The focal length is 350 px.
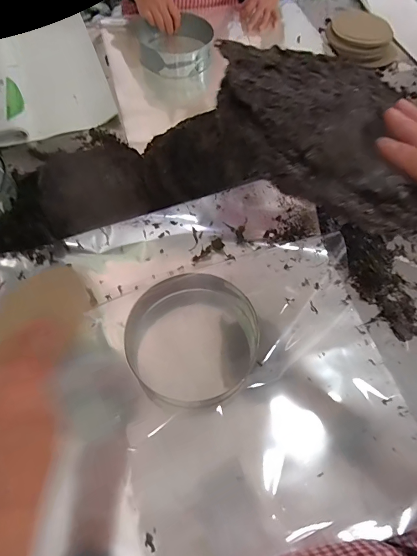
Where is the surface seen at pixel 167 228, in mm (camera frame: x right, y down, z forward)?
(-67, -79, 574)

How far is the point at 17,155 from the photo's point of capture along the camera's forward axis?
67.7cm

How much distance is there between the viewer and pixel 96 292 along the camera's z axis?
20.94 inches

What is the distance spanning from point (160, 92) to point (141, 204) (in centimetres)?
38.3

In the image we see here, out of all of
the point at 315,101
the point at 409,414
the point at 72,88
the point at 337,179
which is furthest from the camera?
the point at 72,88

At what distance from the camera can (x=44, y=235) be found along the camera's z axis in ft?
1.812

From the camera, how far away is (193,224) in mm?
575

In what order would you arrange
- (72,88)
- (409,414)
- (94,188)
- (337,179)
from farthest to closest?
(72,88) → (94,188) → (409,414) → (337,179)

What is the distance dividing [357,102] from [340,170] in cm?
7.8

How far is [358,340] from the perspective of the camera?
510 mm

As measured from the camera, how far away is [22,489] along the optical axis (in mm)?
265

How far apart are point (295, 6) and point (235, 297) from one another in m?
0.932

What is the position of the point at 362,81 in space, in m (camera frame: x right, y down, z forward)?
(0.131, -0.167, 0.302)

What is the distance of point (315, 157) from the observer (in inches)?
8.39

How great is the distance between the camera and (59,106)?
0.742m

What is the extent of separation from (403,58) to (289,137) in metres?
0.906

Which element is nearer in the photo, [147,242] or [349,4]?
[147,242]

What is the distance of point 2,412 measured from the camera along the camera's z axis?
0.859 ft

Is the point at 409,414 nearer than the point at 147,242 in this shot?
Yes

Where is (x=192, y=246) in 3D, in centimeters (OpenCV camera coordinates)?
(-2.5, -5.1, 57.4)

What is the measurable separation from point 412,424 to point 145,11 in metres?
0.942

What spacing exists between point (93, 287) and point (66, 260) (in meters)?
0.067

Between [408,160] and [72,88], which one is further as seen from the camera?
[72,88]
